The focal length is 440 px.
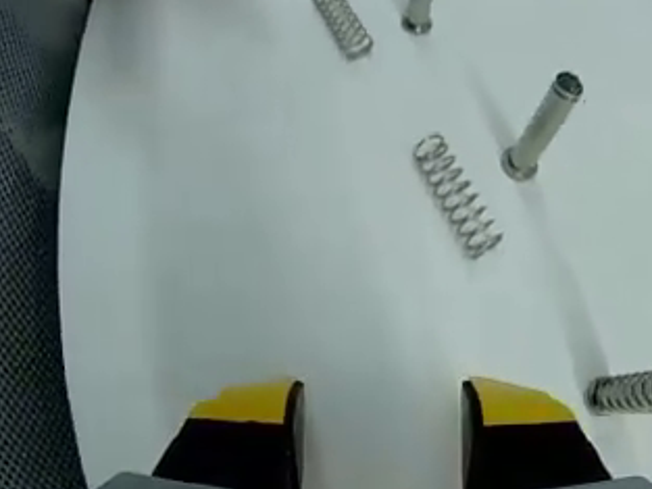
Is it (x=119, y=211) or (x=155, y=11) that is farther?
(x=155, y=11)

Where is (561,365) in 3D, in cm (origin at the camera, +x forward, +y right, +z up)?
(15.3, 9.1, -5.1)

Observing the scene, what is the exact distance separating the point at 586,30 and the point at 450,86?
117mm

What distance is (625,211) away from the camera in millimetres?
175

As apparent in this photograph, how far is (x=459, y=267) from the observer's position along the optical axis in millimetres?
170

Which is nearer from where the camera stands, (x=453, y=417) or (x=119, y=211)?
(x=453, y=417)

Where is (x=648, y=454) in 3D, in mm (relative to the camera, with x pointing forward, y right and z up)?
(134, 132, -95)

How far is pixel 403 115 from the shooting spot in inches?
7.72

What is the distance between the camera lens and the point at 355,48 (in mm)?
207

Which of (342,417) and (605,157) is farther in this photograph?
(605,157)

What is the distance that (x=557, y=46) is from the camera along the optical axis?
21.3cm

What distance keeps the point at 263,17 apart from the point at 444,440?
8.96 inches

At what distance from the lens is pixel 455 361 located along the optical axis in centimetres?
15.7

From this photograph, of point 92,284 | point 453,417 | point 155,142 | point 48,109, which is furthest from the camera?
point 48,109

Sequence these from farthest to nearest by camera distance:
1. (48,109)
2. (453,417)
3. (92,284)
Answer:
(48,109), (92,284), (453,417)

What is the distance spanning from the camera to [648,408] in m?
0.114

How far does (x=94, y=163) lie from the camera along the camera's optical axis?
0.193 meters

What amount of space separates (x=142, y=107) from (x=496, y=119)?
0.581 feet

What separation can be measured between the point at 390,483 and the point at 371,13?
0.231 meters

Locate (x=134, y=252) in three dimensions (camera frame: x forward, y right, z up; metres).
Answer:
(0.177, -0.082, -0.005)

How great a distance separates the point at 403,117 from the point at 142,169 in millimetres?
124

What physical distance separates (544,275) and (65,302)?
205 mm

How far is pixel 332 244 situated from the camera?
175 millimetres
